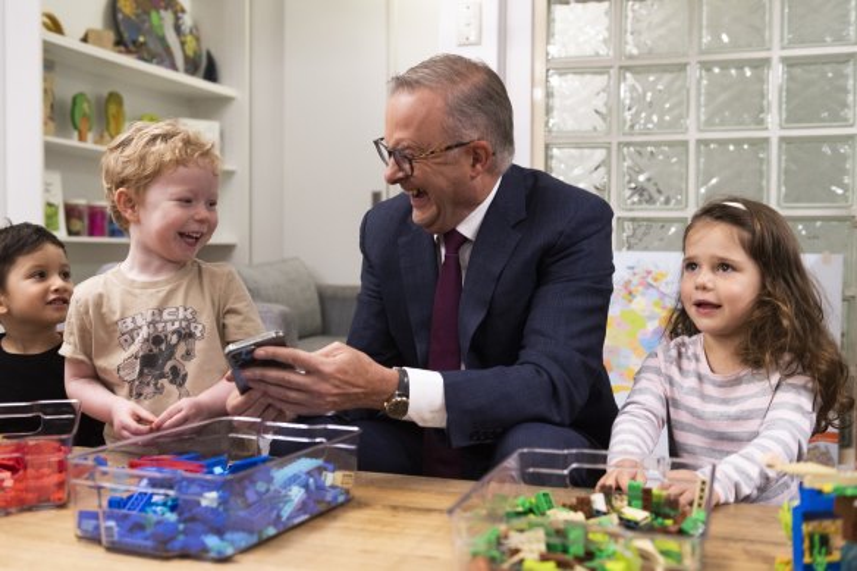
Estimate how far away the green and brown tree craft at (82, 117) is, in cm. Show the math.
Endpoints: (80, 92), (82, 141)
Physical size ≈ 21.4 cm
Size in pixels = √((82 − 80)² + (141 − 92)²) = 49 px
Focal length ≈ 930 px
Distance = focal length × physical size ÷ size in pixels = 930 × 21.4 ÷ 49 = 406.2 cm
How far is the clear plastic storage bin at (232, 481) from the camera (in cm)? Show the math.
Endpoints: (70, 488), (351, 488)
Physical size ≈ 30.5 cm
Size in pixels = 351 − 70 = 281 px
Distance = focal length × physical size ÷ size in pixels = 930 × 30.5 ÷ 281 = 100.9 cm
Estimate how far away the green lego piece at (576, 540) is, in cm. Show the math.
Endpoints: (575, 523), (575, 557)
Physical size ≈ 3.0 cm
Size in pixels = 557 − 523 = 34 px
Distance = focal length × physical size ÷ size in pixels = 930 × 3.0 ÷ 34 = 82.1 cm
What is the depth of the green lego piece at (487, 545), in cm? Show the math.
Endpoints: (493, 526), (493, 560)
Physical size ≈ 3.0 cm
Size in pixels = 560 − 526 = 34 px
Distance = focal length × physical size ÷ size in pixels = 930 × 3.0 ÷ 34 = 82.1 cm
